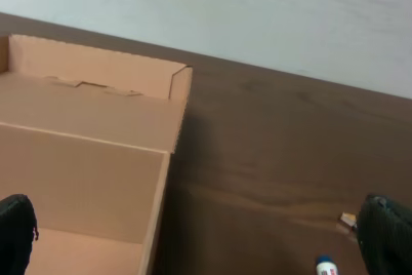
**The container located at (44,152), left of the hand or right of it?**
left

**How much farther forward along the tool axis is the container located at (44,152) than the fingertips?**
4.9 in

